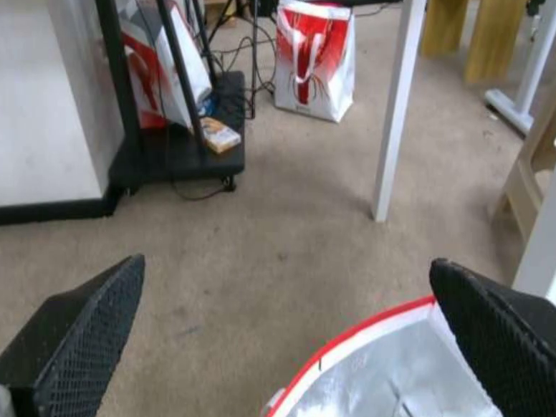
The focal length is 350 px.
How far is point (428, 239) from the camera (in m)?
0.920
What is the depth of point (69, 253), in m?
0.944
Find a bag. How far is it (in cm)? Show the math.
Location: (316, 35)
Edge pixels: (277, 59), (354, 61)
Apparent span = √((354 - 277)² + (61 - 59)²) = 77 px
True span ≈ 30.5 cm
Distance = focal length × true span / apparent span = 350 × 30.5 / 77 = 138.6 cm
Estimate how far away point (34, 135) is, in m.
0.918
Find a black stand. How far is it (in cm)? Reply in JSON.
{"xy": [155, 157], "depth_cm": 110.2}
